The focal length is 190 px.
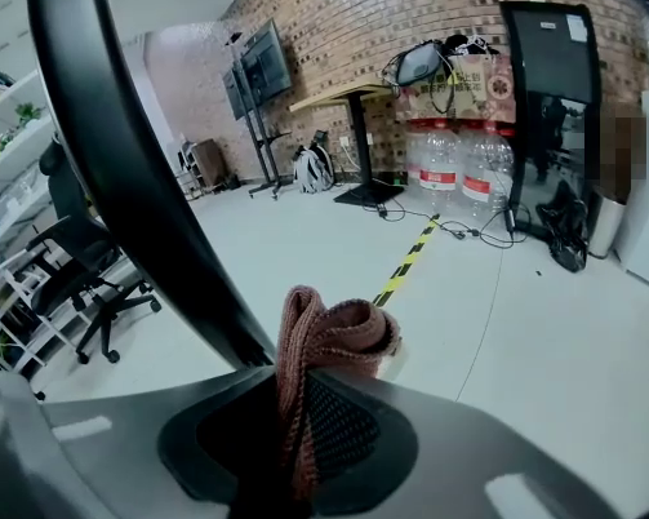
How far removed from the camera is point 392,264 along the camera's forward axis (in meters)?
0.746

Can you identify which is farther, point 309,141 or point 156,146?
point 309,141

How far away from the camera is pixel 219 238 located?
4.308 feet

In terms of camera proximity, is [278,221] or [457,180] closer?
[457,180]

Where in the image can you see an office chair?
(98, 297)

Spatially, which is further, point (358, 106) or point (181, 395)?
point (358, 106)

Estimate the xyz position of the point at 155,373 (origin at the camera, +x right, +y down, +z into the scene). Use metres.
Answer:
(-0.622, 0.423, 0.491)

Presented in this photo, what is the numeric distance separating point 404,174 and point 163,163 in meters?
1.533

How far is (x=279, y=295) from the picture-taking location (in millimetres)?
722

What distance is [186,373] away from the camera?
490 millimetres

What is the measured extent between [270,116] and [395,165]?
135.1 centimetres

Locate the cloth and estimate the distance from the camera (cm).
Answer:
[324,333], 10.0 cm

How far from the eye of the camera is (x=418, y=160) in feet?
3.095

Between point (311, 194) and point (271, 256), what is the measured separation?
0.862 meters

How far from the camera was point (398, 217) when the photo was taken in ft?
3.362

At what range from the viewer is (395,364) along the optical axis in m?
0.441

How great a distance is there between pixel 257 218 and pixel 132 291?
1.018 meters

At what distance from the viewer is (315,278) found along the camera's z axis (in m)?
0.765

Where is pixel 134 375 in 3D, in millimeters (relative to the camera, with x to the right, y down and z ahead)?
(-752, 459, 482)
